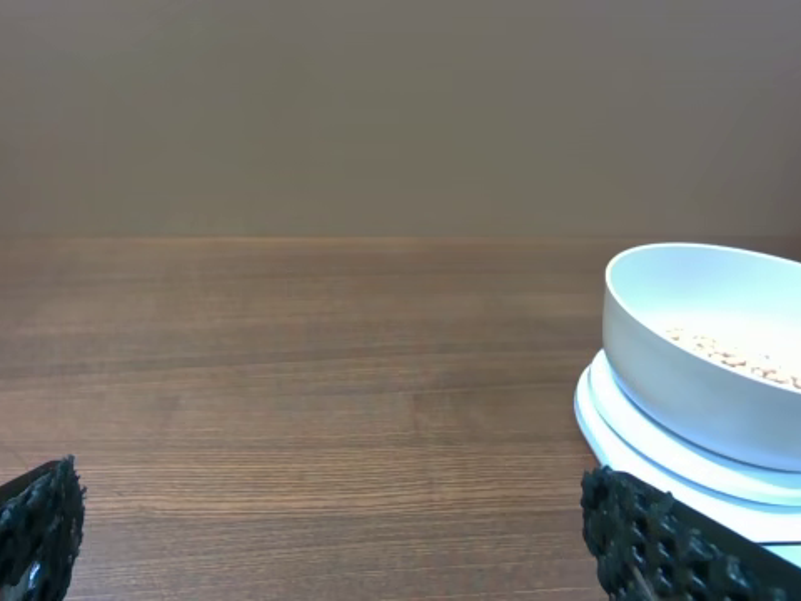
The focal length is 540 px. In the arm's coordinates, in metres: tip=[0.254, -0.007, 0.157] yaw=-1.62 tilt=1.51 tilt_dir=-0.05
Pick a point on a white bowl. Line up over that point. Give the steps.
White bowl: at (776, 308)
Where the gripper would land: below the picture
Offset right in the picture ≈ 0.284 m
Offset up in the picture ≈ 0.238 m
Picture right, in the arm's axes = (cos(yaw), sin(yaw)) = (cos(-1.62), sin(-1.62)) = (-0.049, -0.999)
Picture up, in the arm's axes = (-sin(yaw), cos(yaw)) = (0.999, -0.049)
Move = offset right × picture right + offset up × picture up = 0.284 × (-0.049, -0.999) + 0.238 × (0.999, -0.049) = (0.224, -0.295) m
New position = tip + move = (0.254, -0.007) + (0.224, -0.295) = (0.478, -0.302) m
Length of the move = √(0.224² + (-0.295)²) = 0.370 m
Already lined up (within 0.02 m)? 0.370 ≥ 0.02, so no
